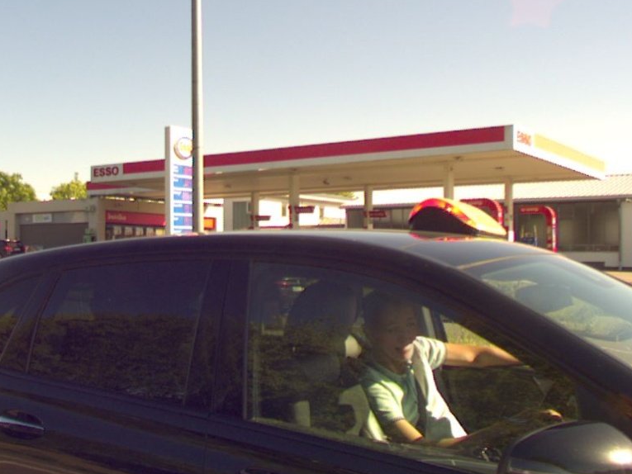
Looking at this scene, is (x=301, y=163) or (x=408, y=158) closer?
(x=408, y=158)

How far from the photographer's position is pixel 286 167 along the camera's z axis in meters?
39.6

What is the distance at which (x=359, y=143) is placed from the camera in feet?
124

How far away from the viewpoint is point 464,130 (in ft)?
117

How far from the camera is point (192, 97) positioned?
11.4m

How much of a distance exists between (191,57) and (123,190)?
4322 cm

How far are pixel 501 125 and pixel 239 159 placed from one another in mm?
12404

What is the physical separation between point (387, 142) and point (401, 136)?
80cm

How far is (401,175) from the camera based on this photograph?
149 ft

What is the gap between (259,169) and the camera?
1589 inches

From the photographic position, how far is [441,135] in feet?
118

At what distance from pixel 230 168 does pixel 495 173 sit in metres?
13.6

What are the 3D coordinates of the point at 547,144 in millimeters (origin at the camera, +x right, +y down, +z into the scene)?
(9695, -3913, 38765)

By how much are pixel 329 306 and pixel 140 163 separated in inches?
1660

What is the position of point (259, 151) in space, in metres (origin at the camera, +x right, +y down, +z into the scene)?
(-2.71, -4.02, 40.31)

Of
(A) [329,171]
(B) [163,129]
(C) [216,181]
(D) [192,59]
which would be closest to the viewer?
(D) [192,59]

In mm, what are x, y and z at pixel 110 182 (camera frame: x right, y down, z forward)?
(-11376, -3008, 45036)

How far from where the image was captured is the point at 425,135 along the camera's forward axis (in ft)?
120

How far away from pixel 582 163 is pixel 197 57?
36059 millimetres

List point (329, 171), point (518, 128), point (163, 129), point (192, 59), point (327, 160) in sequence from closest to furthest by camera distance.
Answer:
1. point (192, 59)
2. point (163, 129)
3. point (518, 128)
4. point (327, 160)
5. point (329, 171)

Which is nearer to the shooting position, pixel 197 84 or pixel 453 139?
pixel 197 84

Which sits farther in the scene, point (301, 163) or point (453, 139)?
point (301, 163)

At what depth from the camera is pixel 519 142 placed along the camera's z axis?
35.2 meters
